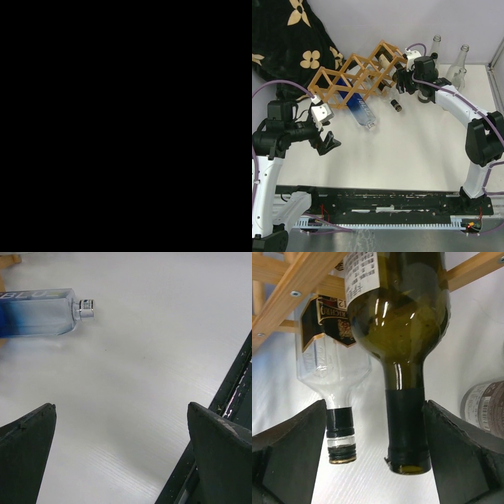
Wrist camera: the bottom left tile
Determine the axial distance between the fingertips and the blue bottle located at (2, 318). In millimetres, please.
roughly 212 mm
what sideways move puts the gripper in line with the blue bottle located at (2, 318)? In millimetres, please.
182 mm left
